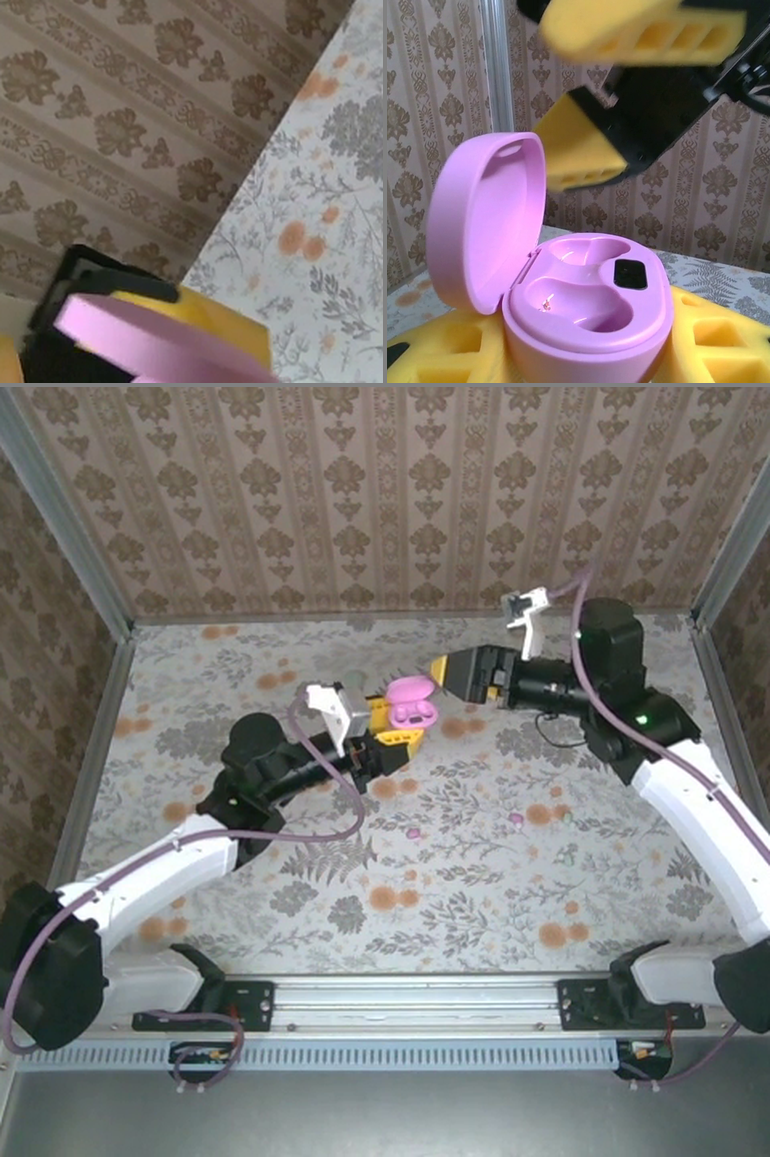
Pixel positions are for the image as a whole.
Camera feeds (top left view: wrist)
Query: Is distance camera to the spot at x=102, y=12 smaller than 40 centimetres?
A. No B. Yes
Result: A
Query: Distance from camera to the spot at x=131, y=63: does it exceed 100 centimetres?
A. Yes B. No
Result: B
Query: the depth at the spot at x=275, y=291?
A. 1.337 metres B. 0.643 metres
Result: B
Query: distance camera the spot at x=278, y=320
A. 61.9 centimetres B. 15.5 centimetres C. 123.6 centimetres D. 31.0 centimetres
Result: A
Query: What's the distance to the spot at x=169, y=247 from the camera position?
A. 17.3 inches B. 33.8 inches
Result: B
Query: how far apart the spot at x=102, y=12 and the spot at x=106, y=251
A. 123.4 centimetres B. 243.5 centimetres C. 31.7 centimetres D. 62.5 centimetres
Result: C
